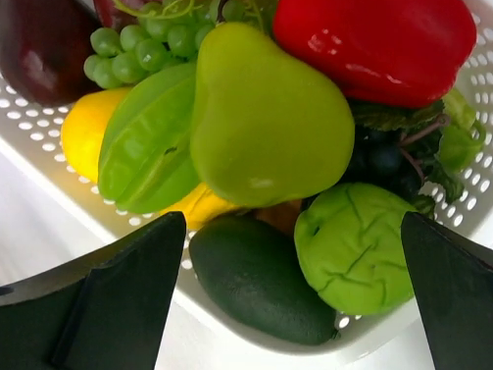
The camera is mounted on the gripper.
Looking at the red pepper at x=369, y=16 and the green pear, the one lying closer to the gripper's fingertips is the green pear.
Horizontal side of the round green cabbage-like toy where the fingertips appear: left
The round green cabbage-like toy is the target; the vertical direction the green pear needs to travel in the image is down.
